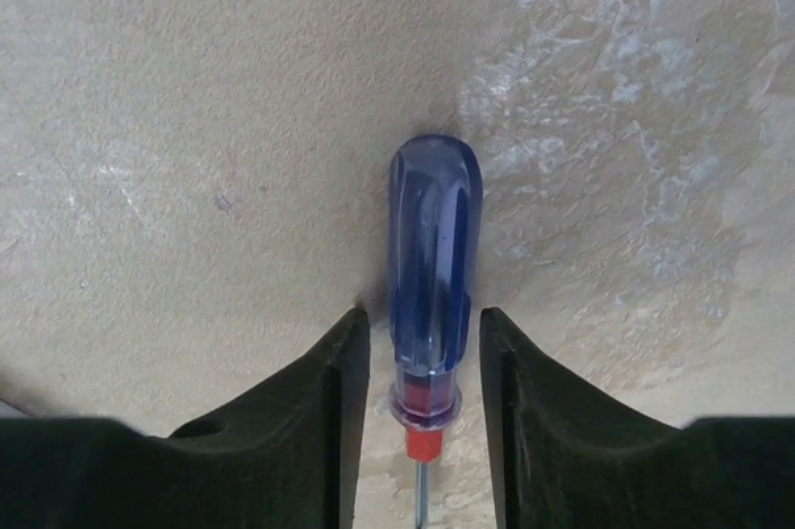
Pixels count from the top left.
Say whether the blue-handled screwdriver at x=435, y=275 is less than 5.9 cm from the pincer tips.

yes

